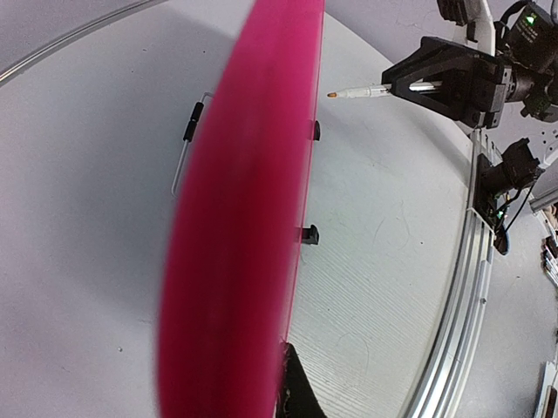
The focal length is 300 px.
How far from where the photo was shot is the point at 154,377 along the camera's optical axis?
23.0 cm

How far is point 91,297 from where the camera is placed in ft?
0.783

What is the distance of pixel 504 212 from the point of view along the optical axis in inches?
20.57

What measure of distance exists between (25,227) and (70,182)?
0.232 feet

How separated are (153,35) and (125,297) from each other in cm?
39.5

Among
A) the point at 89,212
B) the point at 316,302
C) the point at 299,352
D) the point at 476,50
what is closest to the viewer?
the point at 476,50

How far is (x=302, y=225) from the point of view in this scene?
351 mm

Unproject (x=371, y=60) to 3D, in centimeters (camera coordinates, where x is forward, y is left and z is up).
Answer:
(59.2, -22.6, 32.3)

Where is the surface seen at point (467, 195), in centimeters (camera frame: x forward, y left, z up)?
(52.5, -40.8, 1.7)

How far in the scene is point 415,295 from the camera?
37.2cm

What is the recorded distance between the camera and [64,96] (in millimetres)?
307

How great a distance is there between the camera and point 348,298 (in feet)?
1.096

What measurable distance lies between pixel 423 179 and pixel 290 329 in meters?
0.356

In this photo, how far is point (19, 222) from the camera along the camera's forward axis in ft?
0.767

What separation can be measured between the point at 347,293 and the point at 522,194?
27.73 inches

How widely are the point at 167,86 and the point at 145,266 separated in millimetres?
243

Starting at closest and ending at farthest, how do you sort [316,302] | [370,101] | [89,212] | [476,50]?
[476,50], [89,212], [316,302], [370,101]

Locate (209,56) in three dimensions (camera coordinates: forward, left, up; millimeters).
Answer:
(419, 97, 231)

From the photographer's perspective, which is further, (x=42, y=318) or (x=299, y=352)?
(x=299, y=352)

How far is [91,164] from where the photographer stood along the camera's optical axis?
0.948 feet

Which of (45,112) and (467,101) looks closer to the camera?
(467,101)

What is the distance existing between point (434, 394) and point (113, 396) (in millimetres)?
391
